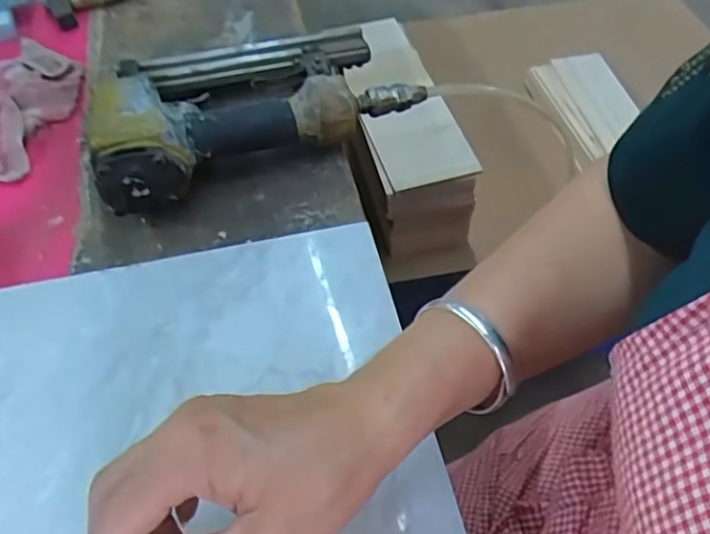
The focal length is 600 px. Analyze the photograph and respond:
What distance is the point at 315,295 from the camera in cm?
40.7

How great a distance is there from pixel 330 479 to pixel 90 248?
0.965 ft

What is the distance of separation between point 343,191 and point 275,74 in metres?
0.132

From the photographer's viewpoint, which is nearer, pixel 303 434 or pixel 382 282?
pixel 303 434

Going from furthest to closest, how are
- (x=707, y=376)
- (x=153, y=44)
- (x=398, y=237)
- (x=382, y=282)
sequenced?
(x=398, y=237) → (x=153, y=44) → (x=382, y=282) → (x=707, y=376)

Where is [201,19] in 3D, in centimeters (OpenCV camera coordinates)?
(-15.0, -24.1, 59.0)

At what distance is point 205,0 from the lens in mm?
610

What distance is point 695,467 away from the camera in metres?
0.177

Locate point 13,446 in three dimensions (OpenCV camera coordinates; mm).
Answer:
(-197, 103, 348)

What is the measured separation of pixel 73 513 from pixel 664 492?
0.969 feet

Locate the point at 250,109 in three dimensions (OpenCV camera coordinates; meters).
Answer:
(-0.079, -0.119, 0.458)

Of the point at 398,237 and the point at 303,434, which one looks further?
the point at 398,237

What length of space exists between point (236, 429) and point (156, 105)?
0.935ft

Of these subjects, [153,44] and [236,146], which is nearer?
[236,146]

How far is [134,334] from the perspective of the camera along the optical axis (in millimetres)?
388

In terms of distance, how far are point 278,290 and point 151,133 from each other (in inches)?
5.50

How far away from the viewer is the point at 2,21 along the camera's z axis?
567 millimetres

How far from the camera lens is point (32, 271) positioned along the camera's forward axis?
17.21 inches

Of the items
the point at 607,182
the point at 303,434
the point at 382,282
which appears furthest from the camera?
the point at 382,282

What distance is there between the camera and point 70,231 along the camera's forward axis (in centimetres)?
44.9

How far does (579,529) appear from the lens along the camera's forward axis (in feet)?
1.127

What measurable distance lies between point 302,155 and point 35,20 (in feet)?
1.146

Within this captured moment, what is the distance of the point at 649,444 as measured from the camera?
0.196m
